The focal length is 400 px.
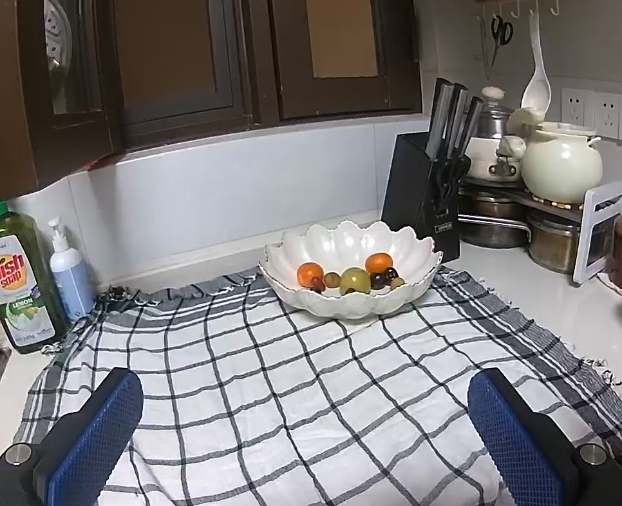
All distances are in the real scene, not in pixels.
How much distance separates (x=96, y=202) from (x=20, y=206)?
14.3 cm

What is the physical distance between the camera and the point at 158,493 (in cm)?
29.0

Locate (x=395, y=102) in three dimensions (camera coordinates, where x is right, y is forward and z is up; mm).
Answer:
(196, 856, 347)

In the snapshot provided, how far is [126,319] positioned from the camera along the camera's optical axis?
59.5cm

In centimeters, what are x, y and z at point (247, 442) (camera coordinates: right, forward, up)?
(-6.4, 36.6, -19.2)

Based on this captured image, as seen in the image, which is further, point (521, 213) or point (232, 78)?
point (232, 78)

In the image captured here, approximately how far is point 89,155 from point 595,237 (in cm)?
80.3

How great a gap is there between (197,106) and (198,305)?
16.47 inches

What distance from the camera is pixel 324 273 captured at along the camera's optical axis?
0.701 metres

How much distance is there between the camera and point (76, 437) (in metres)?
0.072

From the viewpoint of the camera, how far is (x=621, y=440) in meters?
0.279

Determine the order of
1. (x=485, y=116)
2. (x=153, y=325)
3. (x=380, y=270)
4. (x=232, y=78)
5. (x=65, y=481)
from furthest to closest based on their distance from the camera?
(x=232, y=78)
(x=485, y=116)
(x=380, y=270)
(x=153, y=325)
(x=65, y=481)

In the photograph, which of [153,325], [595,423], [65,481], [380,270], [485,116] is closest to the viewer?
[65,481]

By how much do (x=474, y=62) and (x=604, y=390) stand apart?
73.3cm

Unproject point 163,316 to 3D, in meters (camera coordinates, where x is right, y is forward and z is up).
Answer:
(-0.242, 0.611, -0.104)

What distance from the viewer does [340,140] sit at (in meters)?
0.760

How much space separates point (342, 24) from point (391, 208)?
422mm

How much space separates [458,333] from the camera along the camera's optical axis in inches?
19.86

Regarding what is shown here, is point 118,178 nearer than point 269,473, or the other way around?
point 269,473

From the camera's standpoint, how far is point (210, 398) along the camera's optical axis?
0.432 m

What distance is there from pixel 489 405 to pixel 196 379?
43.2 cm

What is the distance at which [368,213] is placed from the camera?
845 mm

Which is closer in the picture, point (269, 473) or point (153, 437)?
point (269, 473)
